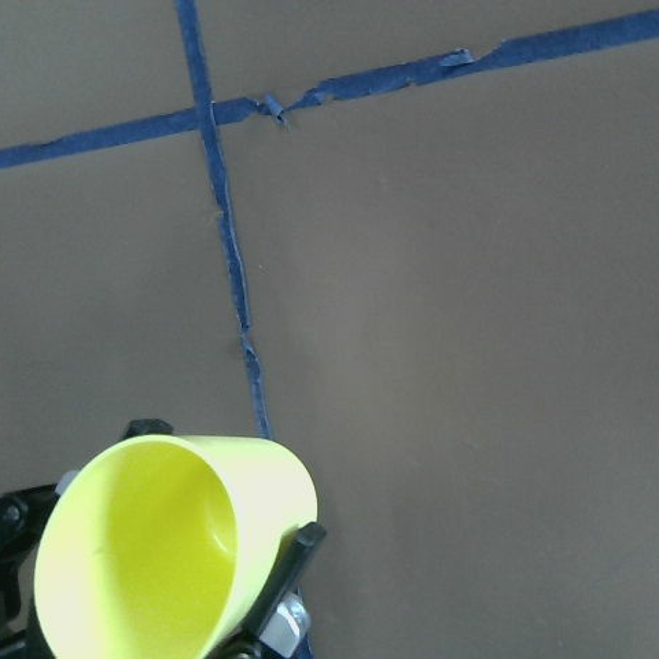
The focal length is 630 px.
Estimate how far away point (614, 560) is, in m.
0.287
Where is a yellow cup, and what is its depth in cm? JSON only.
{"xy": [166, 534], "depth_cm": 24.1}
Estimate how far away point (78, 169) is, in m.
0.327
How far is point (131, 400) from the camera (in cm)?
35.1
